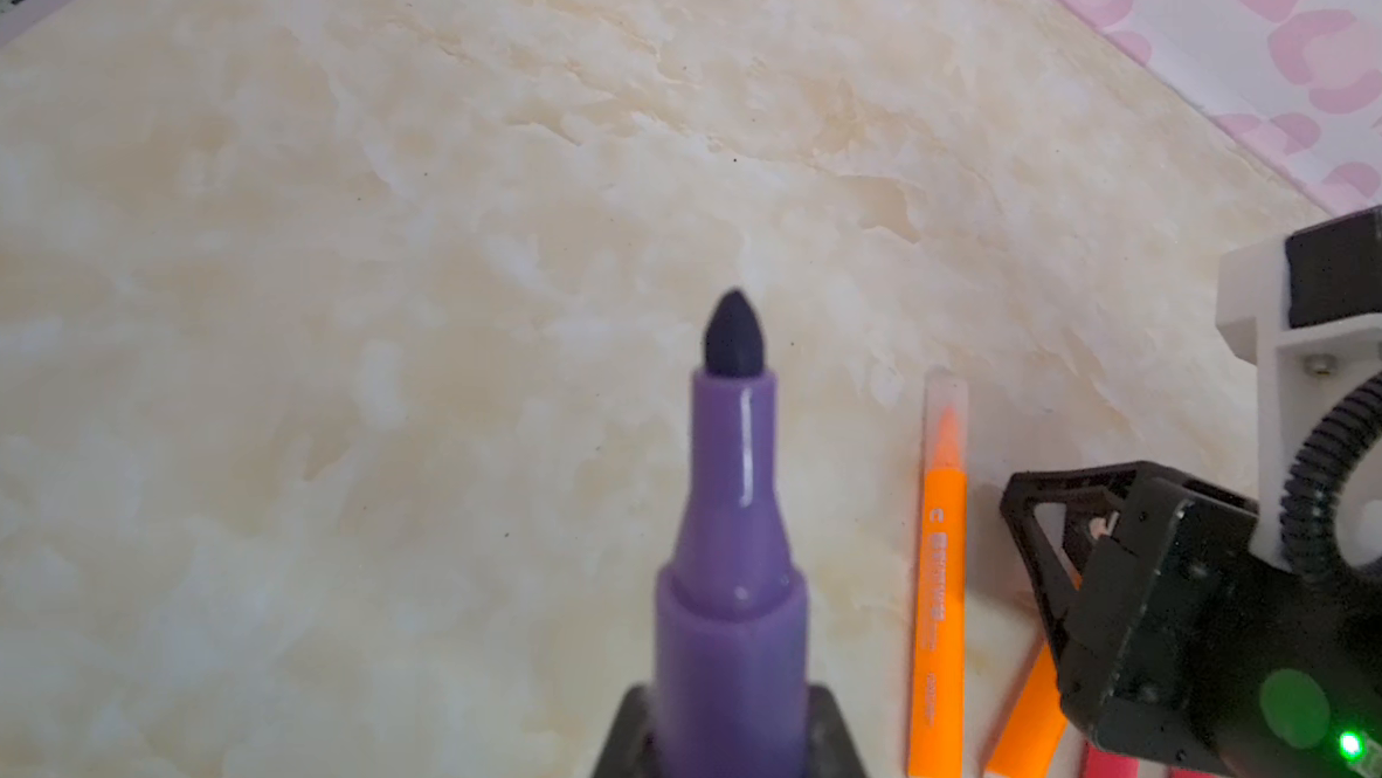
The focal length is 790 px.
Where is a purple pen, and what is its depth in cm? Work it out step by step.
Pixel: (732, 589)
Edges: (656, 638), (807, 638)
Apparent size = 807 - 656 = 151 px
True size ≈ 1.4 cm
Depth = focal length · true size / apparent size = 790 · 1.4 / 151 = 7.3 cm
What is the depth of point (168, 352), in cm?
21.1
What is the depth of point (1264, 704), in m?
0.184
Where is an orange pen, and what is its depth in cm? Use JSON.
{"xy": [934, 672], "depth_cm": 24.9}
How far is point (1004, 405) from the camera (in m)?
0.324
